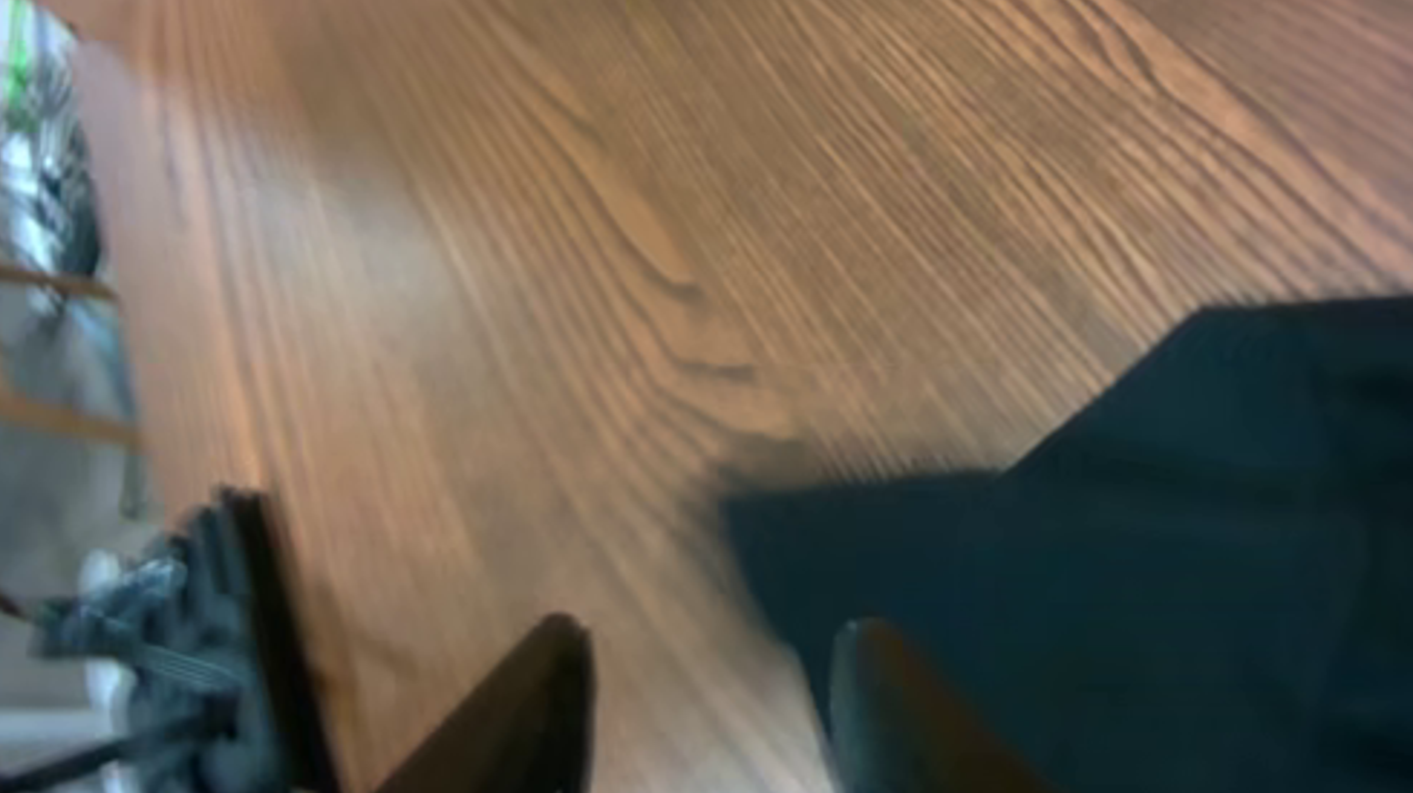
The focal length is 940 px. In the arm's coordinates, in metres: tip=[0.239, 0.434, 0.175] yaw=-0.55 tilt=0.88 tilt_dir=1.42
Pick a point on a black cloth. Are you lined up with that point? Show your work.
Black cloth: at (1278, 604)
Going straight down, the gripper lands at: (998, 675)
Offset right in the image ~ 0.068 m
Offset up in the image ~ 0.017 m
Image right, in the arm's axes = (cos(yaw), sin(yaw)) = (cos(-0.55), sin(-0.55)) = (0.853, -0.523)
Image up, in the arm's axes = (-sin(yaw), cos(yaw)) = (0.523, 0.853)
Move = offset right * image right + offset up * image up = 0.068 * (0.853, -0.523) + 0.017 * (0.523, 0.853) = (0.067, -0.021) m
Goal = tip + move = (0.239, 0.434) + (0.067, -0.021) = (0.306, 0.413) m
Distance to move = sqrt(0.067**2 + (-0.021)**2) = 0.070 m
Lined up (within 0.02 m)? 0.070 >= 0.02, so no
